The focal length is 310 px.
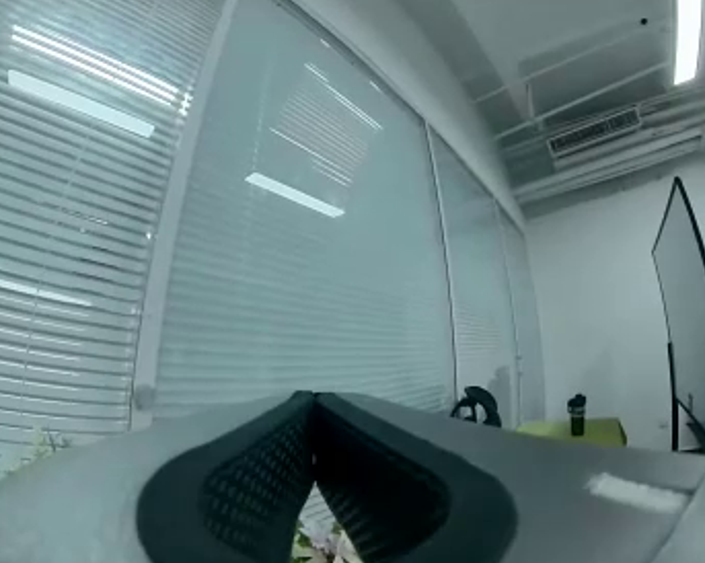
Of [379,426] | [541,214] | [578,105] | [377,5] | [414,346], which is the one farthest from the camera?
[541,214]

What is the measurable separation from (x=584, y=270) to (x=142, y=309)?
3577 mm

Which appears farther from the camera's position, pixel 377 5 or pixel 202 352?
pixel 377 5

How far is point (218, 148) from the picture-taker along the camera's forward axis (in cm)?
57.0

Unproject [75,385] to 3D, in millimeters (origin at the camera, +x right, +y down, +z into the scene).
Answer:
(-384, 160, 330)

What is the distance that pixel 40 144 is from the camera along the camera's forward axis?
308 mm

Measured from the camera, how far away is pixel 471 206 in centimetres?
178.1

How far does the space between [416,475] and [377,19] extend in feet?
6.336

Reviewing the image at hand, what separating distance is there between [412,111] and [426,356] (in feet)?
3.731

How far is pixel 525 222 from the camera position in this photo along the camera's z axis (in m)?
3.251

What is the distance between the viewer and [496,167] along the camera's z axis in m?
2.668

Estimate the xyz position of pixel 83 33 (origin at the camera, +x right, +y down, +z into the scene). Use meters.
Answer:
(-0.505, -0.473, 0.347)

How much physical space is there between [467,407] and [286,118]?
116.0 centimetres

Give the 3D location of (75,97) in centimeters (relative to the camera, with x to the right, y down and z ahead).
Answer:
(-47.1, -31.2, 34.8)

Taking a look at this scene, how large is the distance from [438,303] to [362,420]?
115.9cm

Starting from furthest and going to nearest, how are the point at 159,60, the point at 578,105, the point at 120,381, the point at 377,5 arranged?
the point at 578,105, the point at 377,5, the point at 159,60, the point at 120,381

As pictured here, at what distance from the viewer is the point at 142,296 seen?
420mm

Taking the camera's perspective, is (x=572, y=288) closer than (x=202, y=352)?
No

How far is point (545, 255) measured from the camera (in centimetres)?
305.0

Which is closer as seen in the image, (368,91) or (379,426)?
(379,426)

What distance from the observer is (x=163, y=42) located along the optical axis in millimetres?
484

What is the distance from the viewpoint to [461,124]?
6.711ft

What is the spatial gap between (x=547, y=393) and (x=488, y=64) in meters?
3.006
